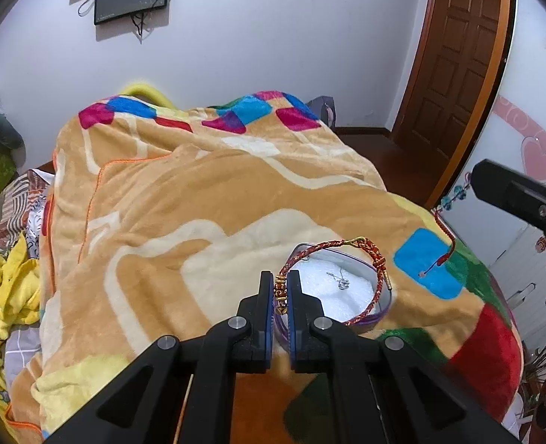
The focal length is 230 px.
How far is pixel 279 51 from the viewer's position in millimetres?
1126

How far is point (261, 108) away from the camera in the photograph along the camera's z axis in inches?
24.43

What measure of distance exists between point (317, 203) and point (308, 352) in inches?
9.13

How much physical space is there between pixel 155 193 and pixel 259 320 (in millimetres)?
235

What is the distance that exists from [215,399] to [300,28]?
1589 millimetres

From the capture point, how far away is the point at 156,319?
166mm

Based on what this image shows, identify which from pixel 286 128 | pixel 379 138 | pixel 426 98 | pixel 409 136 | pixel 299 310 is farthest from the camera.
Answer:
pixel 379 138

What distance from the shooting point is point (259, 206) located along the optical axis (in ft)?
0.87

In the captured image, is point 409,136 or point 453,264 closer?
point 453,264

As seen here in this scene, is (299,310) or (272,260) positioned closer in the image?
(299,310)

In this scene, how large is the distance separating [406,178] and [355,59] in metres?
0.98

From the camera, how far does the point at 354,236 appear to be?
10.07 inches

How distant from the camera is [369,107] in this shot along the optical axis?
5.595 ft

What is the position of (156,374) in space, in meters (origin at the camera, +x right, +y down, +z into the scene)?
(-0.035, 0.045, 0.051)

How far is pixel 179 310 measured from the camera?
0.585ft

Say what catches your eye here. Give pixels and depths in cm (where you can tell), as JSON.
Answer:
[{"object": "patterned orange blanket", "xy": [206, 204], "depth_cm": 25.3}, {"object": "brown door", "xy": [457, 54]}, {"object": "red-and-gold braided bracelet", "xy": [379, 262]}, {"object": "purple-rimmed round box", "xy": [388, 303], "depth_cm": 16.5}]

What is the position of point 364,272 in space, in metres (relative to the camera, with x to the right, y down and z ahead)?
(0.085, 0.047, 0.199)

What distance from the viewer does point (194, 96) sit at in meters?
1.16
